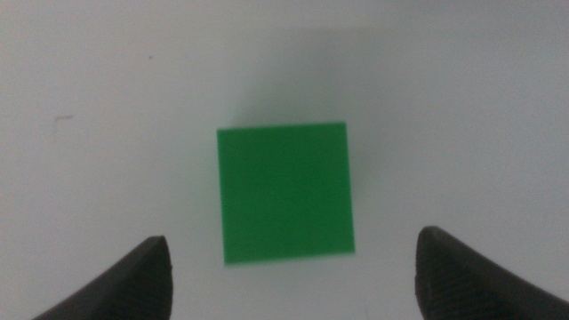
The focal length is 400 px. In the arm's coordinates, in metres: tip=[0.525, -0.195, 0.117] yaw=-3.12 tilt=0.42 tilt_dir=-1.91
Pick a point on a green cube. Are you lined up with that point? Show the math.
Green cube: pixel (284, 192)
Where the gripper would land: (281, 243)
Offset right in the image ≈ 0.001 m
Offset up in the image ≈ 0.020 m
Image right, in the arm's axes = (cos(yaw), sin(yaw)) = (cos(-3.12), sin(-3.12)) = (-1.000, -0.022)
Image up, in the arm's axes = (-sin(yaw), cos(yaw)) = (0.022, -1.000)
Move = offset right × image right + offset up × image up = 0.001 × (-1.000, -0.022) + 0.020 × (0.022, -1.000) = (-0.001, -0.020) m
Target = tip + move = (0.525, -0.195) + (-0.001, -0.020) = (0.524, -0.215) m
Distance to move = √((-0.001)² + (-0.020)²) = 0.02002 m
Lined up (within 0.02 m)? 0.02002 ≥ 0.02, so no
